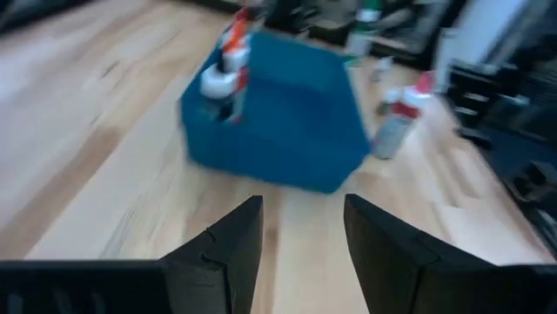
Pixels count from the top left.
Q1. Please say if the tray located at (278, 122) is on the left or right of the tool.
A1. Left

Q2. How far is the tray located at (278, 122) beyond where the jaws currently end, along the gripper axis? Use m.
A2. 0.286 m

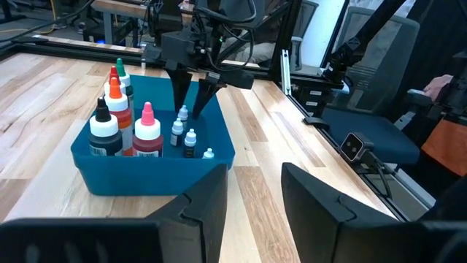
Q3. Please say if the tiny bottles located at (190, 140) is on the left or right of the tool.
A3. Left

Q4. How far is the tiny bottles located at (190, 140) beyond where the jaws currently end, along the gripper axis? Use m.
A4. 0.241 m

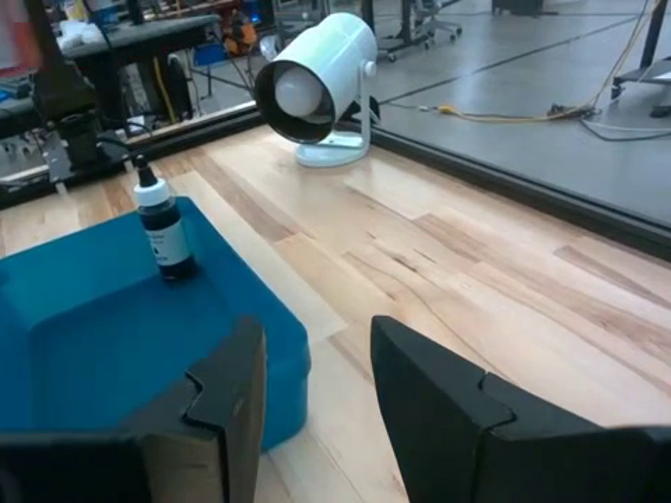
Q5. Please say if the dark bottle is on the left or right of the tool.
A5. Left

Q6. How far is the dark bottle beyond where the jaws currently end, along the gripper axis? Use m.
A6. 0.283 m

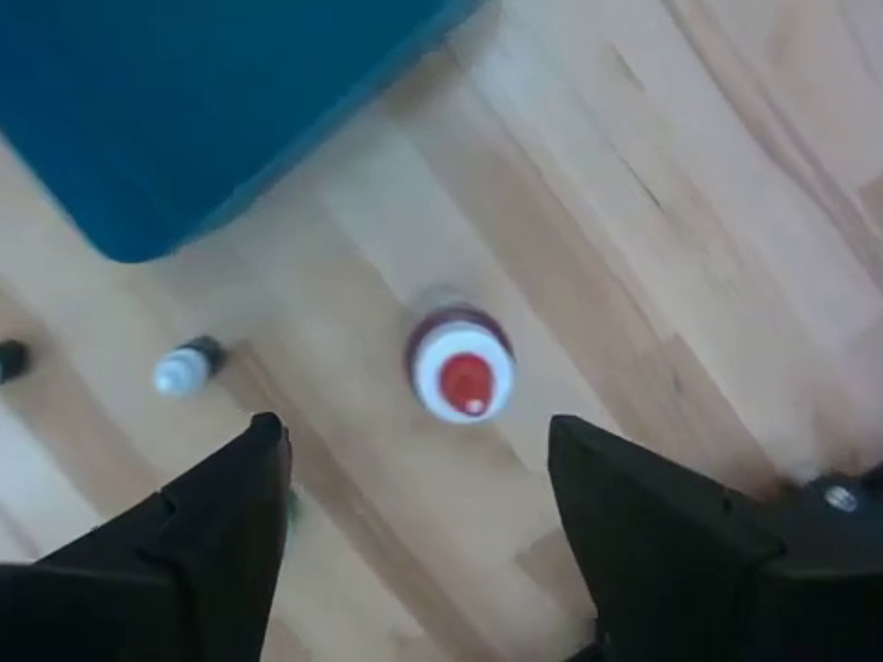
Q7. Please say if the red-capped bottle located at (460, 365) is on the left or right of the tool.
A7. Right

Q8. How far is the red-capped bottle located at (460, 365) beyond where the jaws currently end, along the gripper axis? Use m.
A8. 0.058 m

